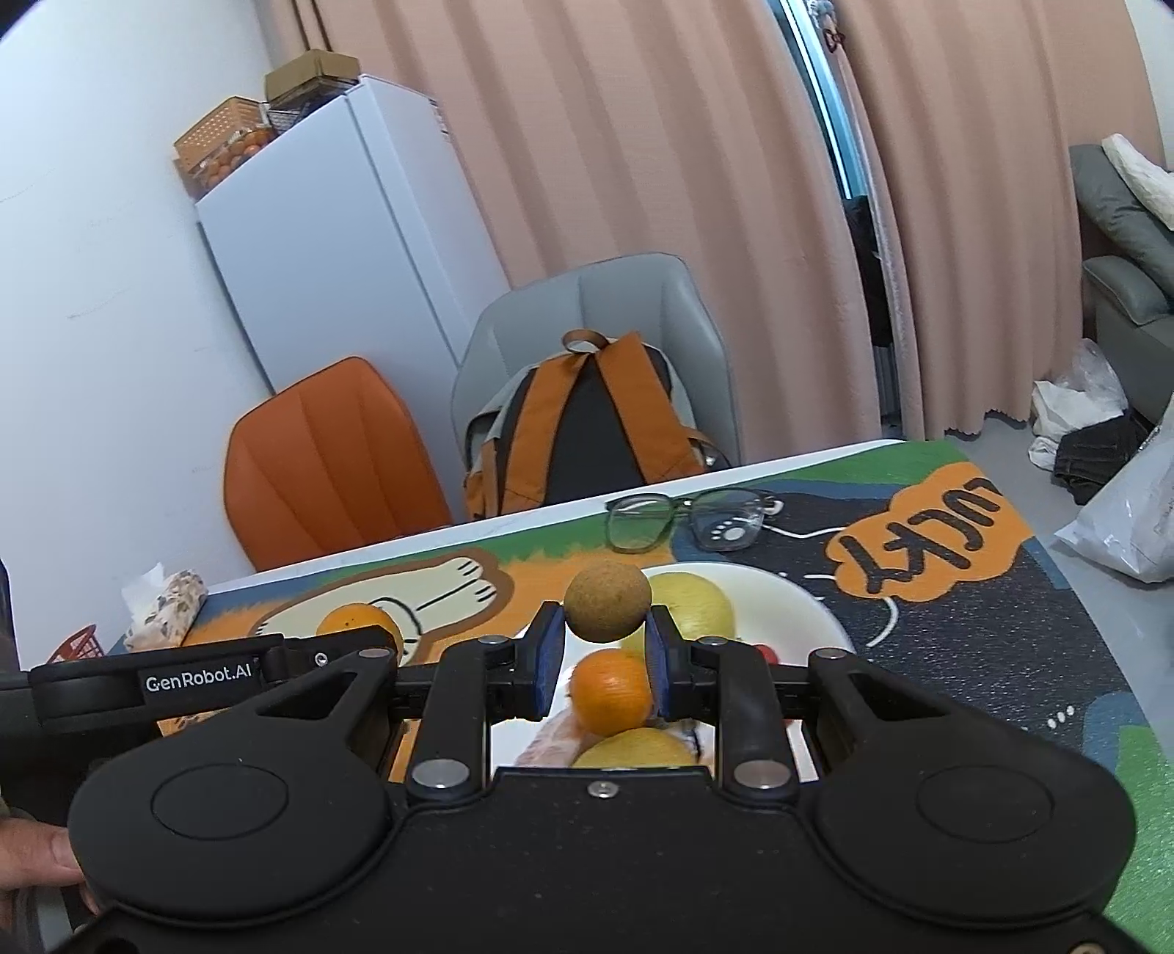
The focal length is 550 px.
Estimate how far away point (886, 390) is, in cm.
155.0
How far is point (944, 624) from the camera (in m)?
0.26
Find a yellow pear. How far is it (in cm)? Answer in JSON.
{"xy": [698, 607], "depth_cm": 26.3}
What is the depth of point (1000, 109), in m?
0.97
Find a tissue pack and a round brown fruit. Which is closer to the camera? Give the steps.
Tissue pack: pixel (165, 607), depth: about 53.2 cm
Round brown fruit: pixel (607, 600), depth: about 12.6 cm
Compare the depths: 12.6 < 53.2
Closer to the camera: round brown fruit
